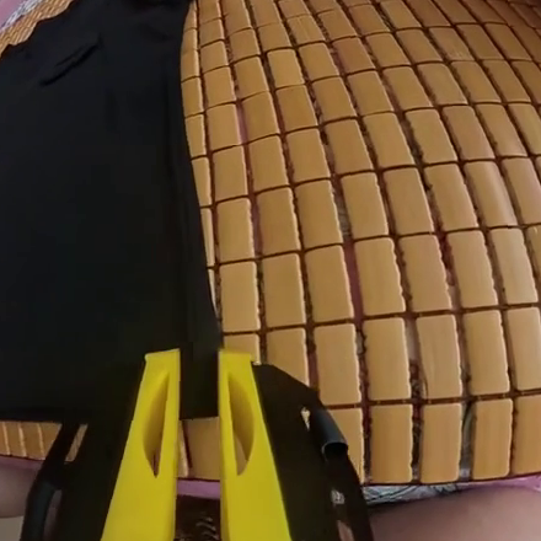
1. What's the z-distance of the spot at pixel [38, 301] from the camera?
Estimated at 19.5 centimeters.
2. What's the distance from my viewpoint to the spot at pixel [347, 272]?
Somewhere near 15.6 centimeters.
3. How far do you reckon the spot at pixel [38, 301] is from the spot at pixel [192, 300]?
The distance is about 11.9 centimeters.
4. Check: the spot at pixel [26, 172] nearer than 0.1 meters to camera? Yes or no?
No
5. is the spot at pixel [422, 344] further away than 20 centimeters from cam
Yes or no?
No
